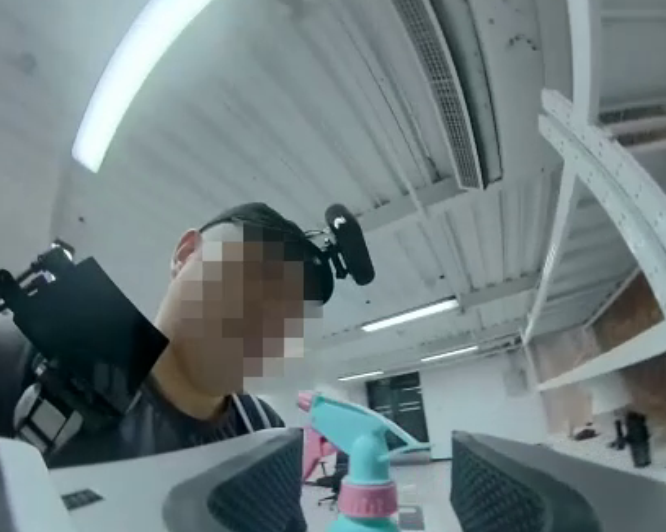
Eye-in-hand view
- So how much further back is the spot at (428, 274) than the spot at (146, 240), then?
- about 0.69 m
- Estimate the camera's range to the spot at (497, 134).
- about 1.13 m
- how far is the spot at (449, 374) from the spot at (565, 286) in real life
- about 5.02 m
- Is distance camera to the spot at (392, 177) smaller than 0.7 m?
- no
- How far back from the lens is the spot at (565, 286)?
- about 0.91 m
- Tell me if the spot at (505, 296) is beyond 1 m from the camera.
- yes
